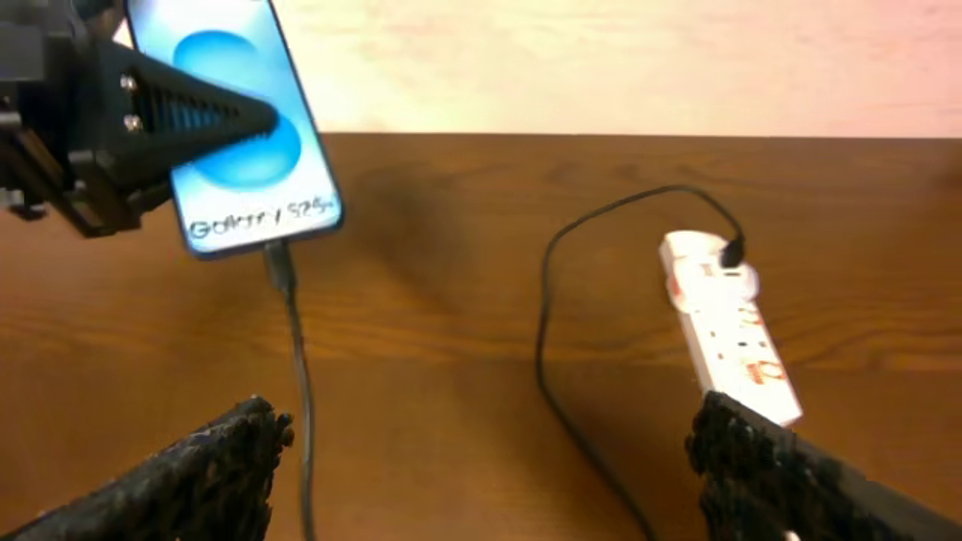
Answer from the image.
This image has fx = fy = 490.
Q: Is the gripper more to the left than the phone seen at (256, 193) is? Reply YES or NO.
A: NO.
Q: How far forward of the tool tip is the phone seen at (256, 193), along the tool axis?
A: 6 inches.
